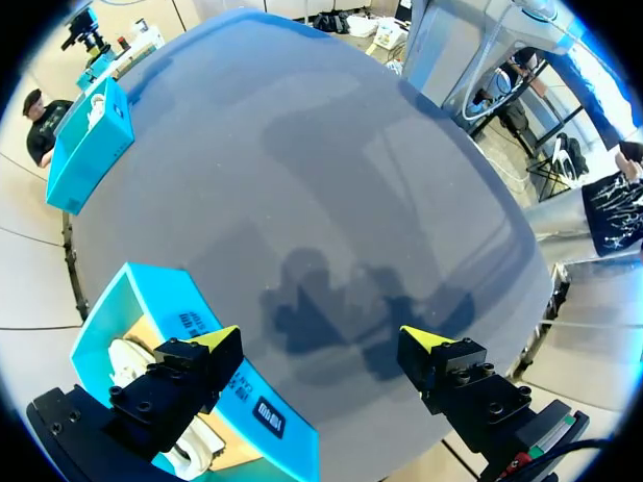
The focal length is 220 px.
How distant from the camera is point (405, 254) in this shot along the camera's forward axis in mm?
339

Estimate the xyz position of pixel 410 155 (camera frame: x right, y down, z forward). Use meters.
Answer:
(0.168, -0.164, 0.374)

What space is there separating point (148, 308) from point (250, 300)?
16.3 centimetres

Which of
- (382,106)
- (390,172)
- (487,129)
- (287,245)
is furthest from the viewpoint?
(487,129)

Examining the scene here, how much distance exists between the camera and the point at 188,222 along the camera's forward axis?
33.8 cm

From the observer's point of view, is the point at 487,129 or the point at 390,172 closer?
the point at 390,172

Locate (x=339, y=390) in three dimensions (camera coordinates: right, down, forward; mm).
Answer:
(29, 240, 294)

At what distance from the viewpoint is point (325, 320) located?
1.038 feet

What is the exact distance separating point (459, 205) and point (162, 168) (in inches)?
23.82

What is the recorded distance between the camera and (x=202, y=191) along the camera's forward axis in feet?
1.146

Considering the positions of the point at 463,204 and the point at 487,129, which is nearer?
the point at 463,204

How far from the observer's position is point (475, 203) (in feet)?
1.187

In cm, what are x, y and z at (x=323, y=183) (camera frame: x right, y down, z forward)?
(0.3, -9.5, 35.7)

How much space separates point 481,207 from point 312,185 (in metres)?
0.344

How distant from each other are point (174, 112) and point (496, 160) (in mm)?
2082

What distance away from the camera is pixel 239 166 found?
1.180 ft

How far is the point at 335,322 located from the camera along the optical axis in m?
0.316

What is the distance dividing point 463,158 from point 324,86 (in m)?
0.341

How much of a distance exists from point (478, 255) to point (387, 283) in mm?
202

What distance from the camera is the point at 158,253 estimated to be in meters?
0.325

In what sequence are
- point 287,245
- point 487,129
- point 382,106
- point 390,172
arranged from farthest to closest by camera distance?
point 487,129, point 382,106, point 390,172, point 287,245

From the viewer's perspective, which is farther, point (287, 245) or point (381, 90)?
point (381, 90)

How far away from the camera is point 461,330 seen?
316 millimetres
